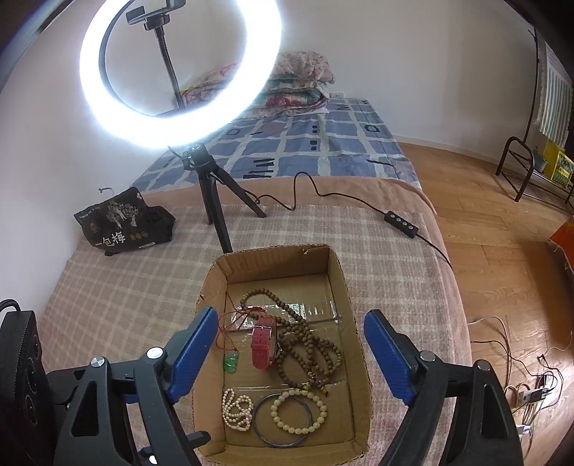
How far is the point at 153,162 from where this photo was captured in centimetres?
81.1

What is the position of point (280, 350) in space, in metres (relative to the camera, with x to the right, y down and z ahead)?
(-0.010, 0.127, 0.256)

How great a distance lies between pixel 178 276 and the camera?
357 mm

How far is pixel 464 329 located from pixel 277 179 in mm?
497

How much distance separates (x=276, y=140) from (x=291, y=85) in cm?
34.2

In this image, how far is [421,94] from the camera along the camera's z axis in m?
1.009

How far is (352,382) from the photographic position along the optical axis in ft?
0.684

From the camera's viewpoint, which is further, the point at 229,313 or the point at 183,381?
the point at 229,313

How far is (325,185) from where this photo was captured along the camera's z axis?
0.475m

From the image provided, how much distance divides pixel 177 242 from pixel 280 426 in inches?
15.07

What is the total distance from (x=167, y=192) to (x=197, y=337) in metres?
0.596

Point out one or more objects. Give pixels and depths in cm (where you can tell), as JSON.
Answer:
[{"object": "cardboard box", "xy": [342, 286], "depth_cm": 25.3}, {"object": "pink watch", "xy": [264, 345], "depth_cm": 21.3}, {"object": "wooden bead necklace", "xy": [305, 344]}]

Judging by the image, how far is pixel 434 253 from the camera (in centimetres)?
32.2

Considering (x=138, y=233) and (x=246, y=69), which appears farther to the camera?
(x=138, y=233)

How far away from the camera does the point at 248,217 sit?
43.7cm

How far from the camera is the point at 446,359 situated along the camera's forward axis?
0.211 m

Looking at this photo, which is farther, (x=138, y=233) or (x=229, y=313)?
(x=138, y=233)

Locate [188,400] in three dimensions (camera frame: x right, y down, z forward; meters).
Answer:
(-0.135, 0.203, 0.221)
